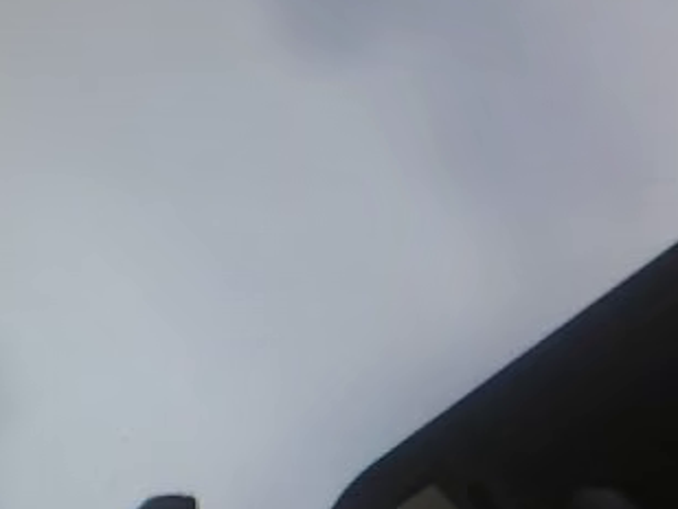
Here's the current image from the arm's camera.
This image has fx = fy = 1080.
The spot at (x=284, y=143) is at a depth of 0.303 m.
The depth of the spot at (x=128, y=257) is 0.300 m.
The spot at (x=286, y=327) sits 0.303 m from the camera.
